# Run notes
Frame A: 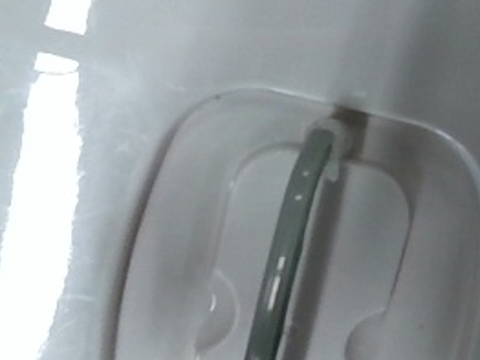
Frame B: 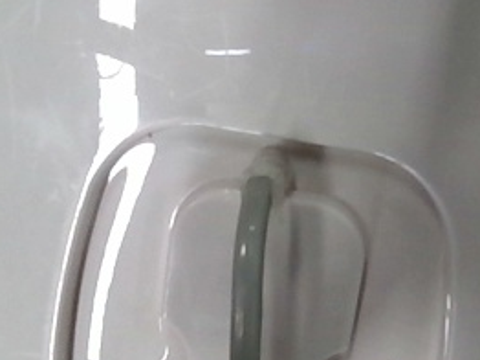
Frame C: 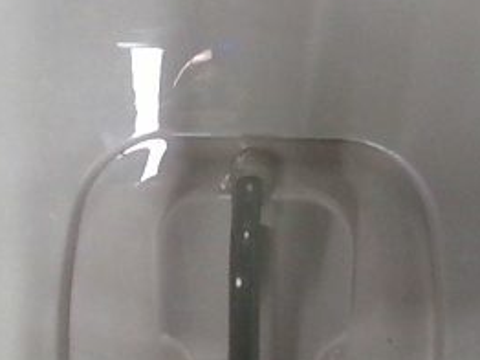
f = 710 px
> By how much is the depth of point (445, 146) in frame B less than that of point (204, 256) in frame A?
26 millimeters.
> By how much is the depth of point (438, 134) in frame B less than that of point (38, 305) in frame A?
31 millimeters.
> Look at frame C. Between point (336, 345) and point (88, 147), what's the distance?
80 millimeters.
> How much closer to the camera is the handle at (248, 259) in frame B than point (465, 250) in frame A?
31 millimeters.
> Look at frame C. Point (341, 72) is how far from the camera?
171 millimeters.
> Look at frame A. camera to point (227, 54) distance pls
187 millimeters.
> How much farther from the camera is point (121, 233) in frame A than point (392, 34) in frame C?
28 millimeters.
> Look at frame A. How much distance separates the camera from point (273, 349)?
190 millimeters.
